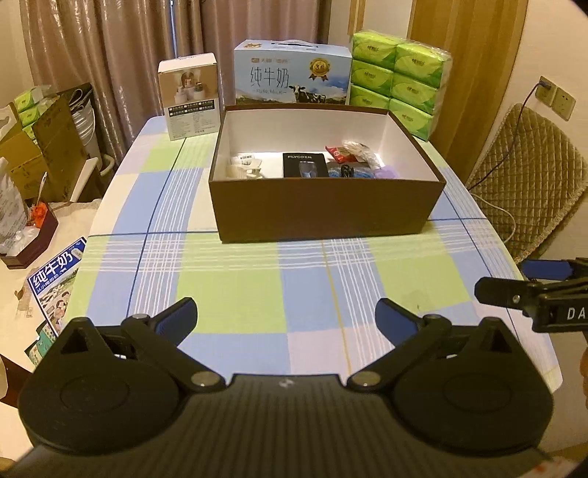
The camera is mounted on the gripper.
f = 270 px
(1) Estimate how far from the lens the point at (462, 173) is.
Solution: I'd say 1015 millimeters.
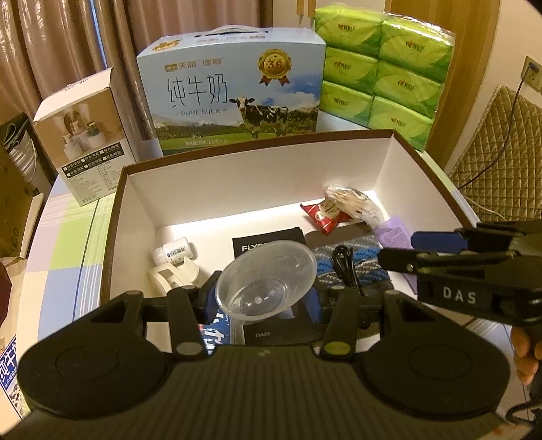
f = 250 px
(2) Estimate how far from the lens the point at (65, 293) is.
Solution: I'd say 264 millimeters.
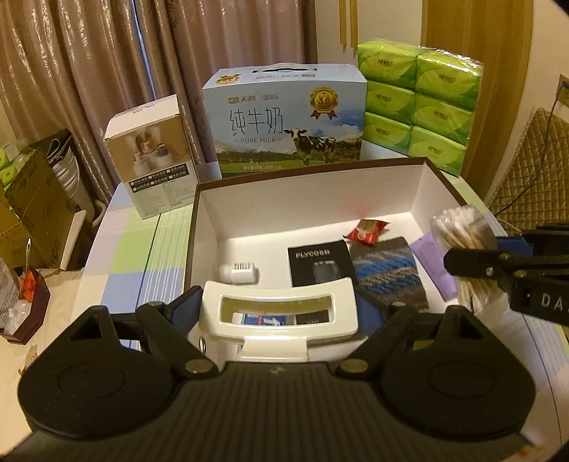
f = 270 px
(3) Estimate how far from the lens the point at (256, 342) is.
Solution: I'd say 121 millimeters.
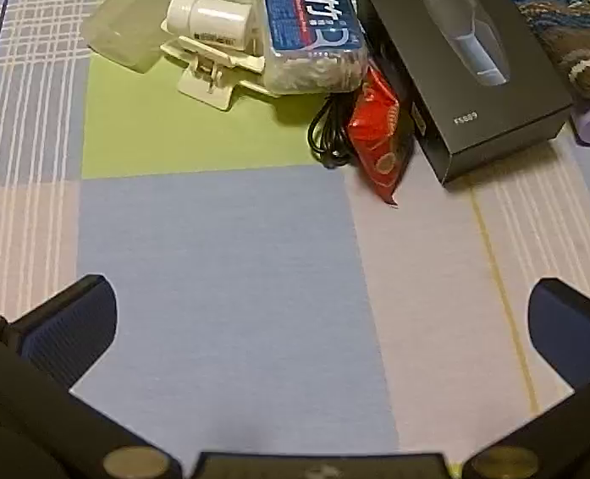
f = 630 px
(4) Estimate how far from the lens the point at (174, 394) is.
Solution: I'd say 286 millimeters.
